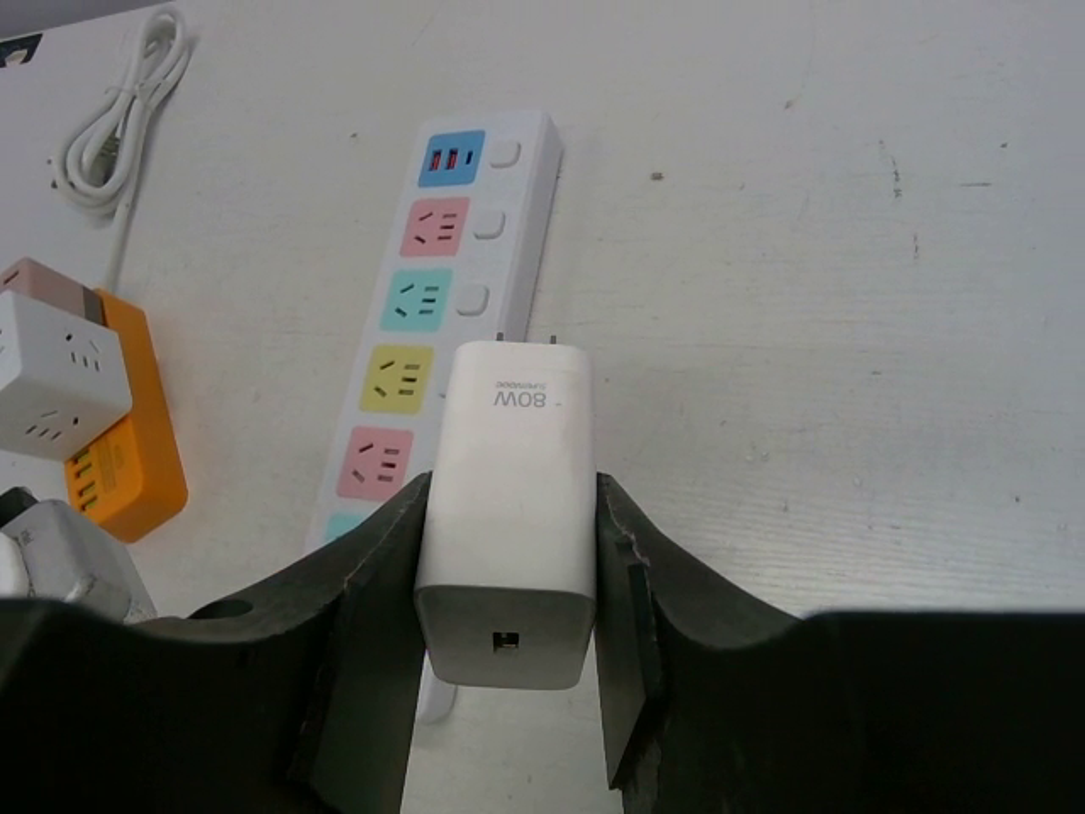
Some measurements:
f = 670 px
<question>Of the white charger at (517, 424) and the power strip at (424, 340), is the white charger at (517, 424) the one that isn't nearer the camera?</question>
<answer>no</answer>
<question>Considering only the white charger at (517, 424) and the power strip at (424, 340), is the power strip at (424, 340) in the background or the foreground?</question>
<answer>the background</answer>
